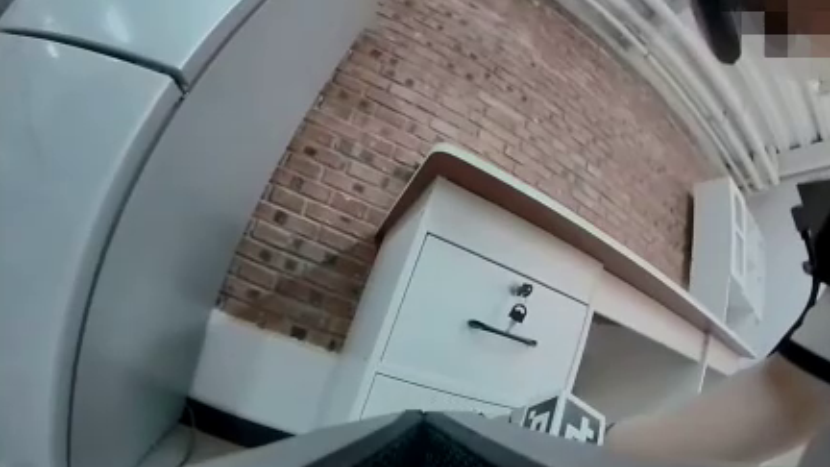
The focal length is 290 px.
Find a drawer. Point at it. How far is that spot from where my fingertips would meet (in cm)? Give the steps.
Where the fingertips would meet: at (442, 400), depth ≈ 11.0 cm
Drawer: at (456, 289), depth ≈ 38.2 cm
Forward = object depth - fingertip depth = 38.2 - 11.0 = 27.2 cm
Right of the fingertips ≈ 3.7 cm
Down from the fingertips ≈ -2.5 cm
Total distance = sqrt(forward^2 + right^2 + down^2) = sqrt(27.2^2 + 3.7^2 + (-2.5)^2) = 27.6 cm
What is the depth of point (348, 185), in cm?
89.3
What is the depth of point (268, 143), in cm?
62.7
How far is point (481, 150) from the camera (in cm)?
105.4
